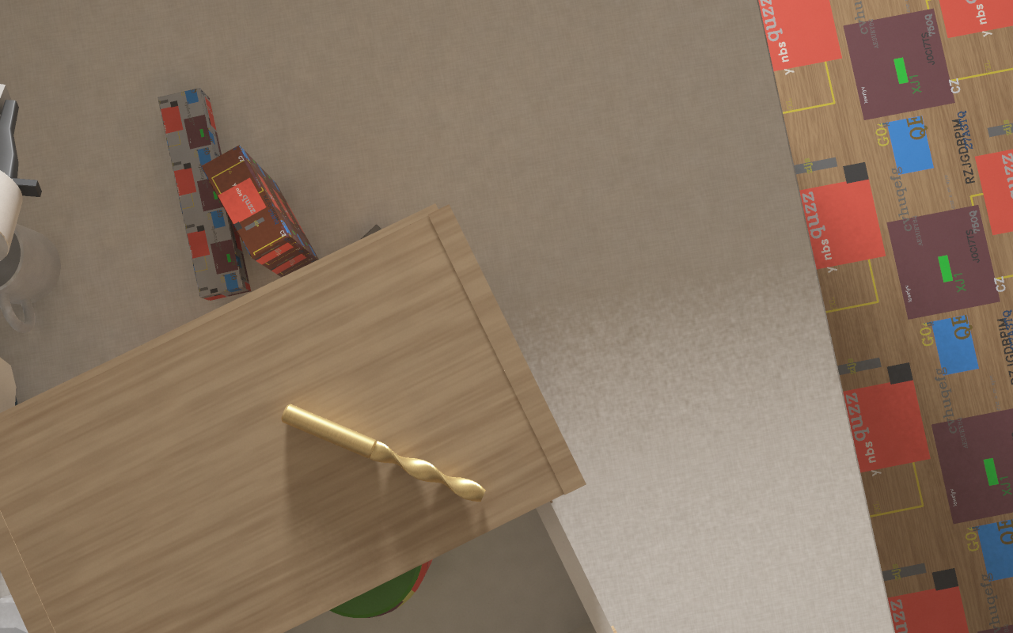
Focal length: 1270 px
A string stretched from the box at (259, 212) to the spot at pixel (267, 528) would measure 55 cm.
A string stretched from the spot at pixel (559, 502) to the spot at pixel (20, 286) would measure 57 cm.
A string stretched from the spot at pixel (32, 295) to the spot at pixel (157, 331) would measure 13 cm.
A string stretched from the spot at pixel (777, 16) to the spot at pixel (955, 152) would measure 38 cm.
